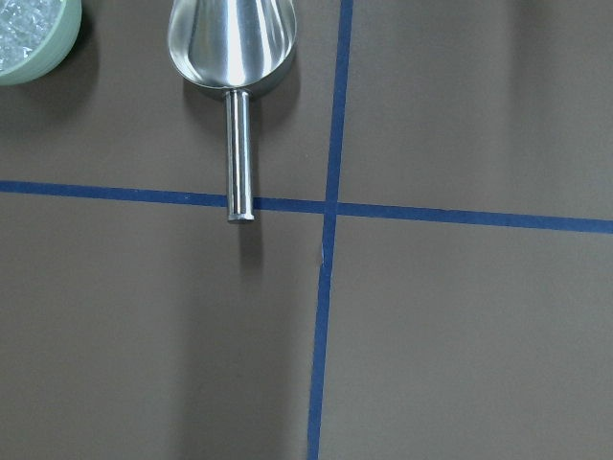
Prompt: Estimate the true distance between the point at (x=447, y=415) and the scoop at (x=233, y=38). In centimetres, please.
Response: 33.5

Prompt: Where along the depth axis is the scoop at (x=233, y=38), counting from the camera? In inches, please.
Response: 13.6

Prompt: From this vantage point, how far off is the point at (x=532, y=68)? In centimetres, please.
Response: 35.1

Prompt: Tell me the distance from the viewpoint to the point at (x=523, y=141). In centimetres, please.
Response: 34.8

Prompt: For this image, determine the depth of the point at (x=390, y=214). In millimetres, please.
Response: 352

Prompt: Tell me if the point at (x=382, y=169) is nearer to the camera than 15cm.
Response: no

